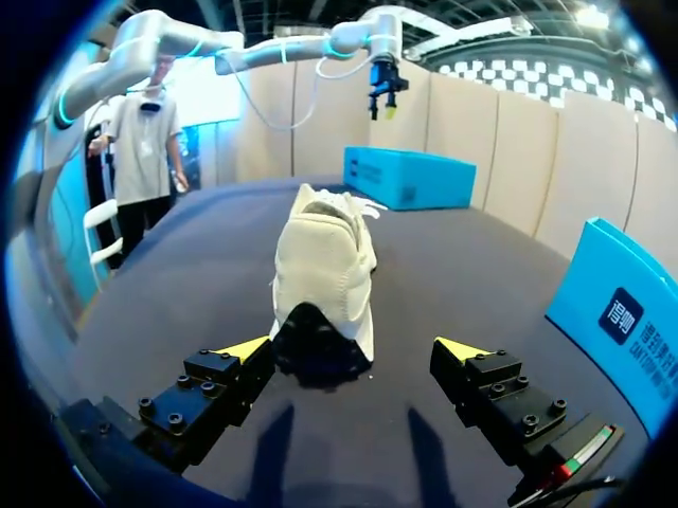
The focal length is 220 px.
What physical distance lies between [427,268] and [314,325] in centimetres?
23.0

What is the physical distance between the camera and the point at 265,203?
559mm

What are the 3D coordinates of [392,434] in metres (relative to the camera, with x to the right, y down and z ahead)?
(0.027, 0.122, 0.119)

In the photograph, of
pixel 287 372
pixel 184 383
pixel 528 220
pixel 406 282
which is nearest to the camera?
pixel 184 383

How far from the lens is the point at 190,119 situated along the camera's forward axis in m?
1.138

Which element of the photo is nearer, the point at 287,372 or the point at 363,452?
the point at 363,452

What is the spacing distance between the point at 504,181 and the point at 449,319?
2.584 metres

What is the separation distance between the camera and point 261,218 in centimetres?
46.1

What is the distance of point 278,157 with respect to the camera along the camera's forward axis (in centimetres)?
173.7

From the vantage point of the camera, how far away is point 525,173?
1799mm

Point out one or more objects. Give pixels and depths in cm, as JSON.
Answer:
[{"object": "sneaker", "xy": [323, 270], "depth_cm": 12.1}]

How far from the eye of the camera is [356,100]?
1.575 meters

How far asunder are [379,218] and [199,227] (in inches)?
16.29

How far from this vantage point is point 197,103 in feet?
3.629

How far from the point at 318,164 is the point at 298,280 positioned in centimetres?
193.9

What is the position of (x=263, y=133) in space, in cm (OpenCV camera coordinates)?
(-78.9, -110.6, 160.7)

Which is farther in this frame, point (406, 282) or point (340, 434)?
point (406, 282)

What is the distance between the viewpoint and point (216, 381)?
0.206 feet
